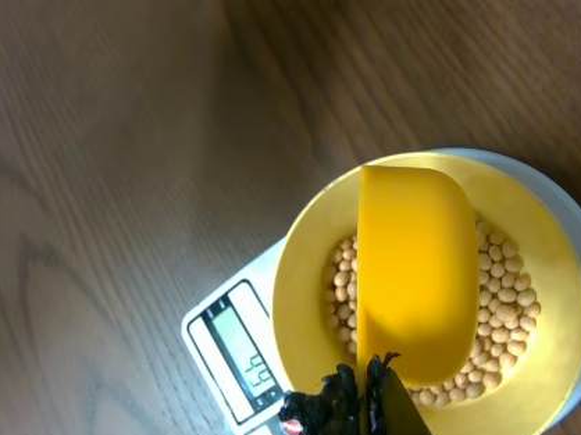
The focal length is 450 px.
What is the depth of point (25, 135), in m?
0.337
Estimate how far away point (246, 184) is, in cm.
28.4
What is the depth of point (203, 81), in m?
0.297
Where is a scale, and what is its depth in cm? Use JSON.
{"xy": [228, 325], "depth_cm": 26.1}
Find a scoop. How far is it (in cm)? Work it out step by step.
Position in the image: (419, 273)
Opposite edges: (417, 168), (417, 385)
Apparent size = 385 - 168 = 217 px
Real size ≈ 6.0 cm
Distance from the camera = focal length × real size / apparent size = 450 × 6.0 / 217 = 12.4 cm
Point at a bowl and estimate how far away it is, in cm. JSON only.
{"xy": [484, 425], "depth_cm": 17.7}
